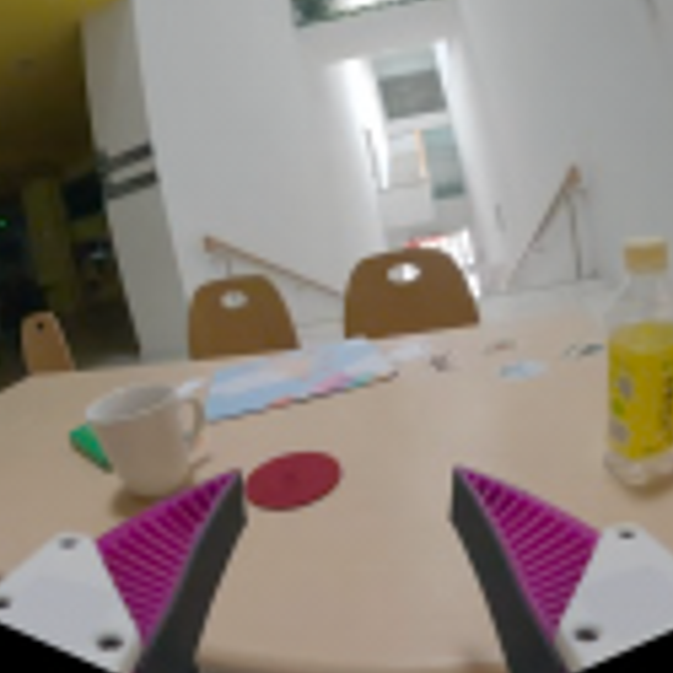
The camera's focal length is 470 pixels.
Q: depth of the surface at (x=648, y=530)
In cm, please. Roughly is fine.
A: 23
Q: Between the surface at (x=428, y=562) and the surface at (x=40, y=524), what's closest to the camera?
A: surface at (x=428, y=562)
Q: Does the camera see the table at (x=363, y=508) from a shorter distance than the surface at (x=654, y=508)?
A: No
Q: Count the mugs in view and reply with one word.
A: One
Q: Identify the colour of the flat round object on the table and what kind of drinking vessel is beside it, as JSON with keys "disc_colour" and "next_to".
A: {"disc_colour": "red", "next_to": "mug"}
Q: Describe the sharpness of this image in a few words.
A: Blurry and low resolution
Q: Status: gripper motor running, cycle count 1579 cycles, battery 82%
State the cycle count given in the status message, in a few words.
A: 1579 cycles
